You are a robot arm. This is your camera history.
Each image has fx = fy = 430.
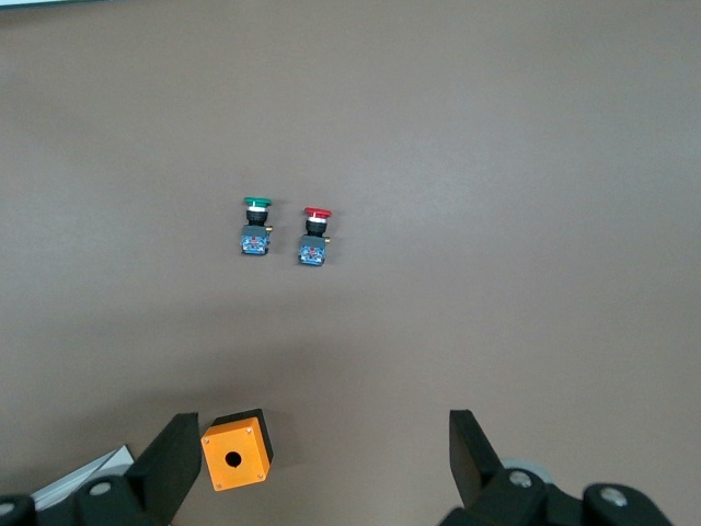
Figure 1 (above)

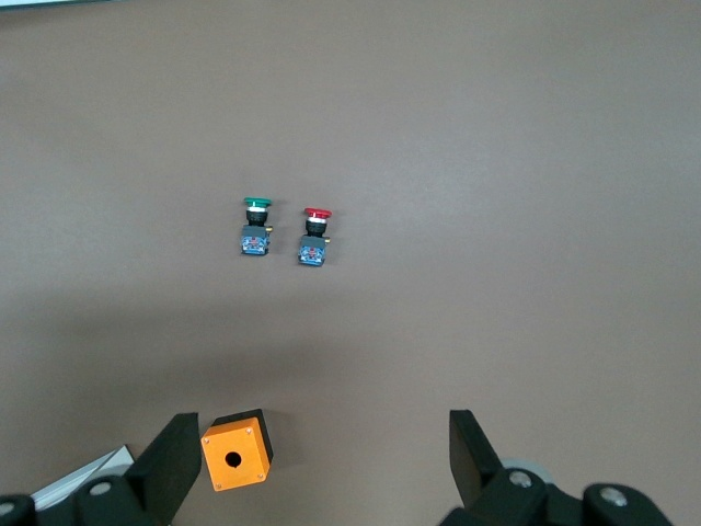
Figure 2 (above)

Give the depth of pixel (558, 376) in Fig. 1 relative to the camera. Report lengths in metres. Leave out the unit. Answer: 0.63
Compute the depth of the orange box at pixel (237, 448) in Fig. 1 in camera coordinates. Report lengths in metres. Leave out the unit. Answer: 0.57
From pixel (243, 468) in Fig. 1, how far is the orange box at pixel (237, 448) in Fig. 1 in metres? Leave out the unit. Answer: 0.03
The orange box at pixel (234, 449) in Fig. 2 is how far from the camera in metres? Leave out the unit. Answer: 0.57
